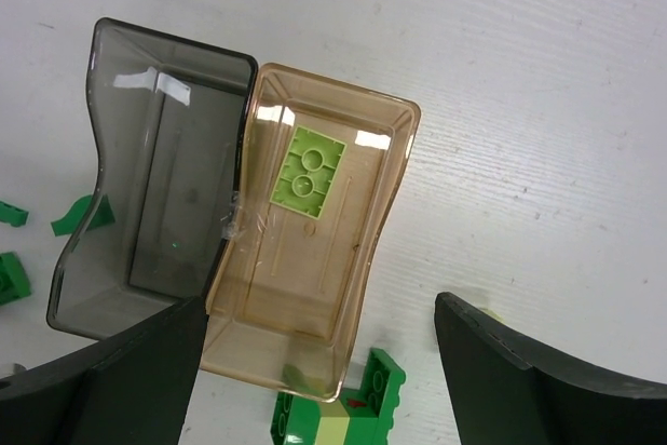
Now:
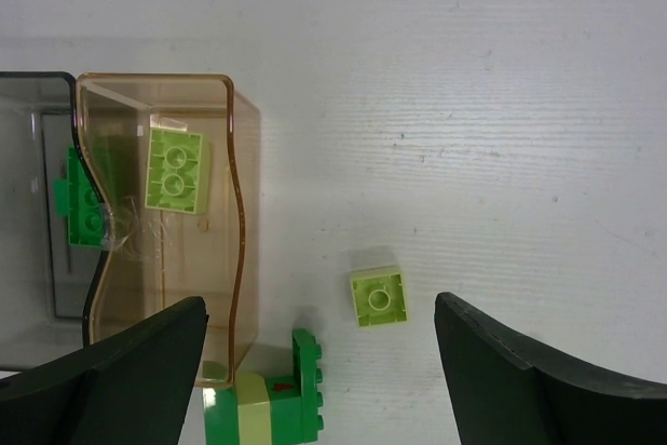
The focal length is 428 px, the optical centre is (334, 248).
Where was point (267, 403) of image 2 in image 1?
[347, 419]
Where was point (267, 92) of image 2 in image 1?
hidden
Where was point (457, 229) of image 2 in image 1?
[550, 288]
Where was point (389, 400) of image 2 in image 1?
[444, 431]
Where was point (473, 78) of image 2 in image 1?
[603, 153]
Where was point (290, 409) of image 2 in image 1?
[365, 428]
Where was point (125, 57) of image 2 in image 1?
[274, 43]
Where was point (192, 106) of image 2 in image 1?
[333, 110]
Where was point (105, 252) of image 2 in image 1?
[226, 240]
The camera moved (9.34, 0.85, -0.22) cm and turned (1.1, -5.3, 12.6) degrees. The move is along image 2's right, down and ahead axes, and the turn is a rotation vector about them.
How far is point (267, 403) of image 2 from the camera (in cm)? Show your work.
In image 1: (347, 419)
Lens distortion: small
Without the rotation = (347, 419) rotated by (-1.1, 5.3, -12.6) degrees = (426, 419)
Shift in x = 426 - 267 = 159 px
Pixels from centre = 426 - 334 = 92 px
Depth = (focal length * move right - pixels from centre * move ahead) / shift = (428 * 9.34 - 92 * (-0.22)) / 159 = (3997.52 - (-20.24)) / 159 = 4017.76 / 159 = 25.3 cm
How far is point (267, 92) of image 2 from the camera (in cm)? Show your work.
In image 1: hidden, so can't triangulate
Estimated depth ~ 26.4 cm
